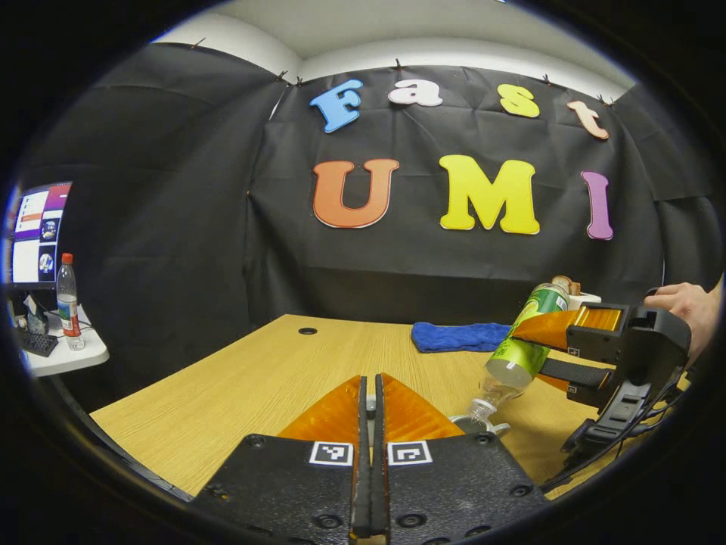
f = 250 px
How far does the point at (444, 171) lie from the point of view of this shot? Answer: The distance from the camera to the point at (444, 171) is 74.7 cm.
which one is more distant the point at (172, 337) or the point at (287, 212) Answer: Checking the point at (172, 337) against the point at (287, 212), the farther from the camera turns out to be the point at (287, 212).
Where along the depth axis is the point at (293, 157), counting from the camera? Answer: From the viewpoint of this photo, the point at (293, 157) is 88.3 cm away.
